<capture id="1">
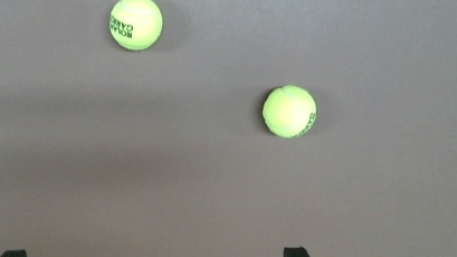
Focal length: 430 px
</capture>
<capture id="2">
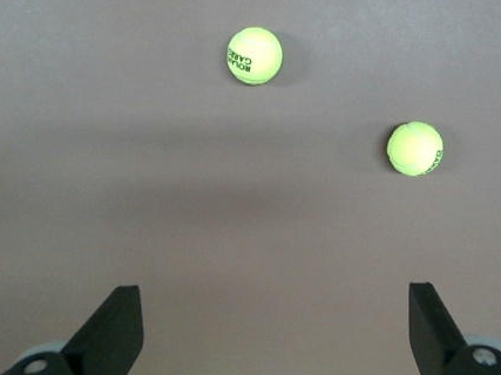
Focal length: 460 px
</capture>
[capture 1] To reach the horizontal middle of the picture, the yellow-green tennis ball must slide right.
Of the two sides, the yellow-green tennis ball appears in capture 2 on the right.
